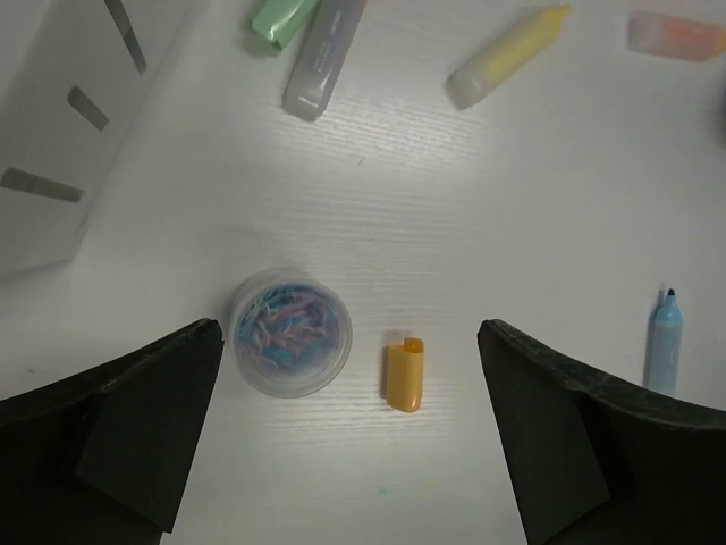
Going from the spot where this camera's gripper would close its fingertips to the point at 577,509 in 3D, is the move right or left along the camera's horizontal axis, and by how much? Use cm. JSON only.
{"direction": "right", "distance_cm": 4.6}

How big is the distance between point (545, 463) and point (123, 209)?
0.225m

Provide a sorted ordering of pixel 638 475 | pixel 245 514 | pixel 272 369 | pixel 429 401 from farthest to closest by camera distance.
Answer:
pixel 429 401
pixel 245 514
pixel 272 369
pixel 638 475

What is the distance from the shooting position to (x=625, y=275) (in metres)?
0.350

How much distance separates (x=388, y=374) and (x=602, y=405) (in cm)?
21.5

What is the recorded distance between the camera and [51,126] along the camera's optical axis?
134 mm

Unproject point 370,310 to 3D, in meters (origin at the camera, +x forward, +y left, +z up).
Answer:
(0.281, -0.003, -0.020)

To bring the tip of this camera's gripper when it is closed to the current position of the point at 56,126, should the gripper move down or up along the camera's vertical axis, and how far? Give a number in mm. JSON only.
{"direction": "up", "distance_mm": 63}

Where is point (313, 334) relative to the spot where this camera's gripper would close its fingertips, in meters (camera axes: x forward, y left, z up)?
(0.075, 0.021, -0.012)

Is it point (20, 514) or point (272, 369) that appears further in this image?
point (272, 369)

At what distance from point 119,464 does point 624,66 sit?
0.394 metres

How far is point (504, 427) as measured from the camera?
0.417ft

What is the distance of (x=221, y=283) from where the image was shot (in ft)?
0.817

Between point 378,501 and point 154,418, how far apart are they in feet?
0.756

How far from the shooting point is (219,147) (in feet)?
0.791

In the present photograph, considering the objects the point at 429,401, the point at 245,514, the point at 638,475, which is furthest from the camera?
the point at 429,401

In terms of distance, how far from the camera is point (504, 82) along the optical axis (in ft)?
0.972

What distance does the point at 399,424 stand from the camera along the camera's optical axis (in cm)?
29.6

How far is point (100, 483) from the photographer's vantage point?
0.085 meters

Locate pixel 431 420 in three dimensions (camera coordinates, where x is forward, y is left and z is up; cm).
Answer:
(30.4, -4.5, -9.7)

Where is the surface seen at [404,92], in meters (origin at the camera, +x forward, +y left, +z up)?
(0.273, -0.024, 0.115)

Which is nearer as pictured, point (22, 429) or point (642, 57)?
point (22, 429)

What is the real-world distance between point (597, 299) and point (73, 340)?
0.351m

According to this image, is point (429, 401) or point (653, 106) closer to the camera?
point (429, 401)

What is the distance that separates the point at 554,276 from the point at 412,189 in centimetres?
13.0

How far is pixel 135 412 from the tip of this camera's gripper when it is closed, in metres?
0.070

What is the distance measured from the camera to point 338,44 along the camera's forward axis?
25.2cm
